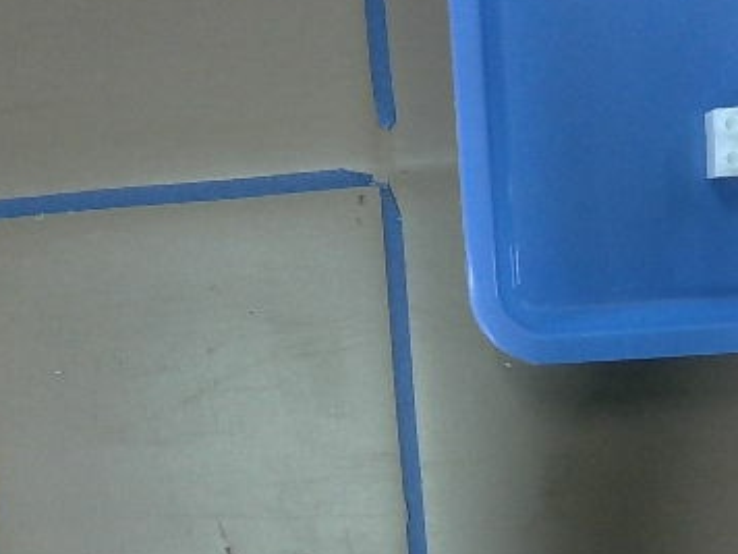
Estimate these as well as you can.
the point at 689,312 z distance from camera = 47 centimetres
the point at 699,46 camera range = 47 centimetres
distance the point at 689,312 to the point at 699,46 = 13 centimetres
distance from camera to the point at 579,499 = 49 centimetres
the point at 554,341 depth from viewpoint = 46 centimetres
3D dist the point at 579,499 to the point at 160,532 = 23 centimetres
